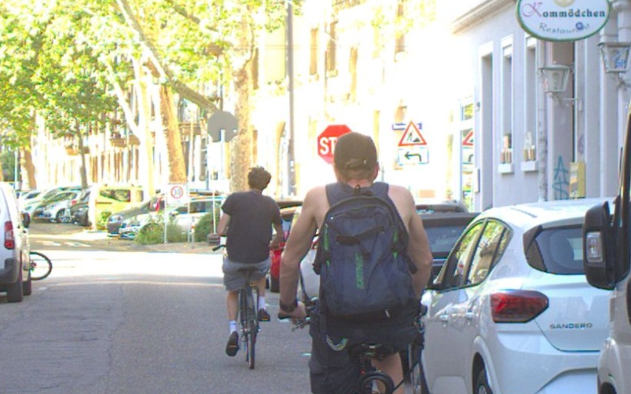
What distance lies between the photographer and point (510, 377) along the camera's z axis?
1461 centimetres

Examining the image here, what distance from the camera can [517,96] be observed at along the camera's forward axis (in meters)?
46.1

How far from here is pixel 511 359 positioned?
14588 mm

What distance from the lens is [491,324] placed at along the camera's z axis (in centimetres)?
1521

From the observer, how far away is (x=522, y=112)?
43654 mm
